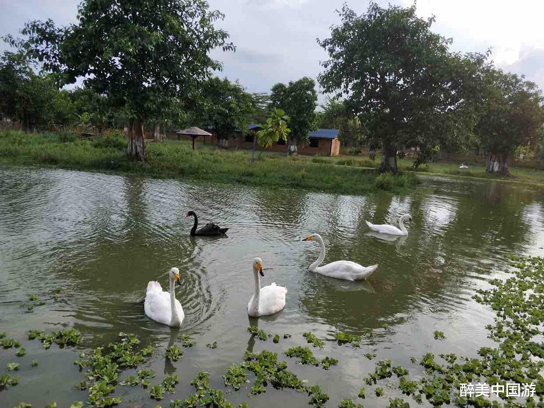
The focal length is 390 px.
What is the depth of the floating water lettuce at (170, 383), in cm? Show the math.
Opposite edges: (170, 374), (170, 392)
Actual size ≈ 23.7 cm
Apparent size = 392 − 374 = 18 px
Distance = focal length × actual size / apparent size = 390 × 23.7 / 18 = 513.5 cm
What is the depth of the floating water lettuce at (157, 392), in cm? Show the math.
Opposite edges: (157, 384), (157, 400)
Actual size ≈ 20.3 cm
Apparent size = 400 − 384 = 16 px
Distance = focal length × actual size / apparent size = 390 × 20.3 / 16 = 494.8 cm
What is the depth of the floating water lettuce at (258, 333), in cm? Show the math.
Opposite edges: (248, 327), (267, 338)
Actual size ≈ 37.1 cm
Apparent size = √((267 − 248)² + (338 − 327)²) = 22 px
Distance = focal length × actual size / apparent size = 390 × 37.1 / 22 = 657.7 cm
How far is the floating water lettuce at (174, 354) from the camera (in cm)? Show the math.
Opposite edges: (179, 346), (168, 359)
Actual size ≈ 24.4 cm
Apparent size = √((179 − 168)² + (359 − 346)²) = 17 px
Distance = focal length × actual size / apparent size = 390 × 24.4 / 17 = 559.8 cm
